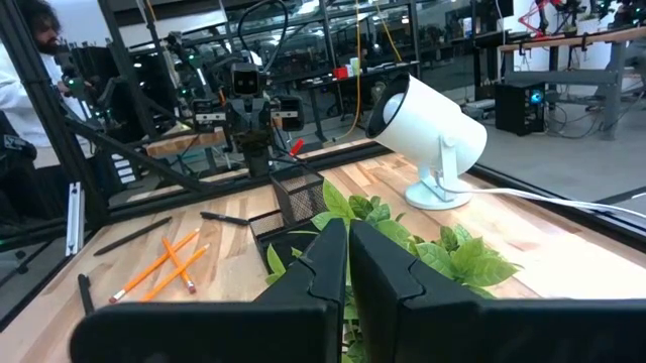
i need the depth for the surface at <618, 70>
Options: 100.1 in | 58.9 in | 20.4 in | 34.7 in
100.1 in
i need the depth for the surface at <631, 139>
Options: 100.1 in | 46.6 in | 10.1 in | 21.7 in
100.1 in
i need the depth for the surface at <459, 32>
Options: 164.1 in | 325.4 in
164.1 in
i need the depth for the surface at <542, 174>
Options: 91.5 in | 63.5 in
91.5 in
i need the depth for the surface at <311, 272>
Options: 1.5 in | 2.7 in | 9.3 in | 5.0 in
2.7 in
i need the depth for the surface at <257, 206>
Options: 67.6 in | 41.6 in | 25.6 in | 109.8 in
25.6 in
